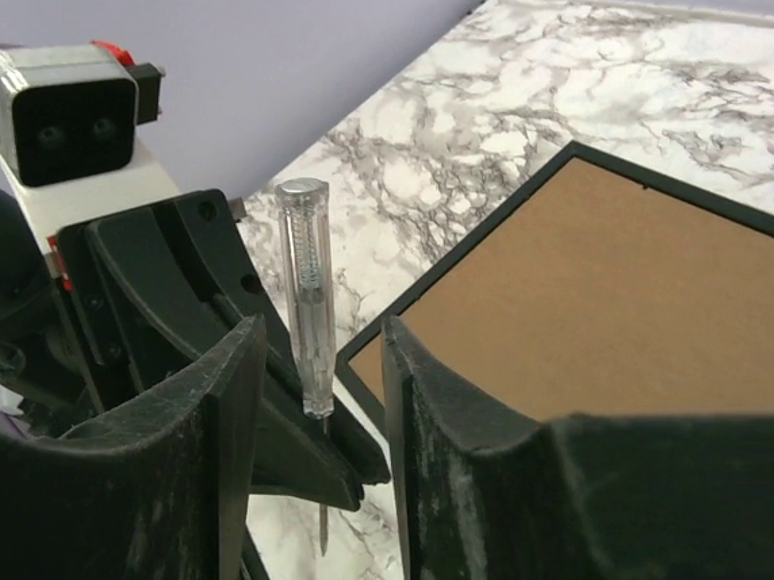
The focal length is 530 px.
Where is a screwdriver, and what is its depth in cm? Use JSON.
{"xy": [302, 198], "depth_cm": 11.7}
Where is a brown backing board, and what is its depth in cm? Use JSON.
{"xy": [615, 296], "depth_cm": 42.6}
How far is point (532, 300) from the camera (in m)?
0.457
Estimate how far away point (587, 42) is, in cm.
64.9
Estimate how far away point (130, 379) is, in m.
0.192
